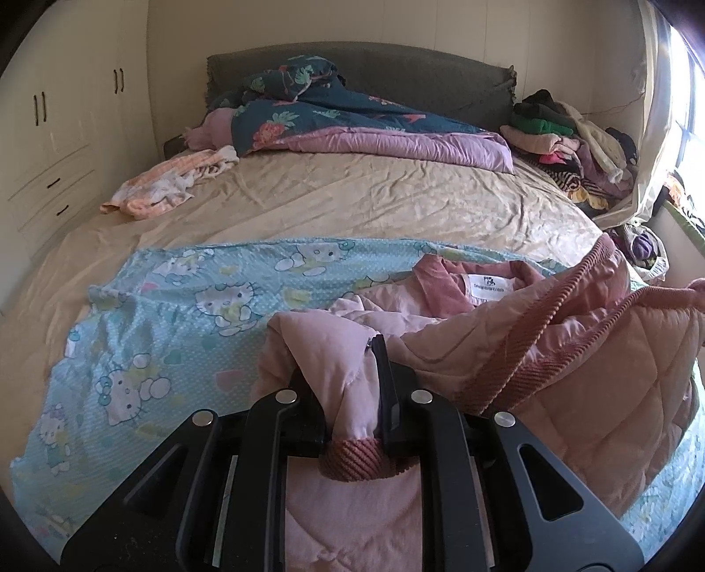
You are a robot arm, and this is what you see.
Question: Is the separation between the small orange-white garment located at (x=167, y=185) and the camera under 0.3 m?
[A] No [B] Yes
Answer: [A] No

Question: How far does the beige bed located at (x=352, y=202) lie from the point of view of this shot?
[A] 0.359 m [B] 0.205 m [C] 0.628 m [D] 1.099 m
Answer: [C] 0.628 m

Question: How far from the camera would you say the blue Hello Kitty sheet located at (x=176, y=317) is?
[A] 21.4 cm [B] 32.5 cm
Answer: [B] 32.5 cm

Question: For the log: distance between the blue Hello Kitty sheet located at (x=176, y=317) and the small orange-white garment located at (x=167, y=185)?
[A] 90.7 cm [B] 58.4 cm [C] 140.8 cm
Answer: [B] 58.4 cm

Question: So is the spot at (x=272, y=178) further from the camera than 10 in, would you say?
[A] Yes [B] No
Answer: [A] Yes

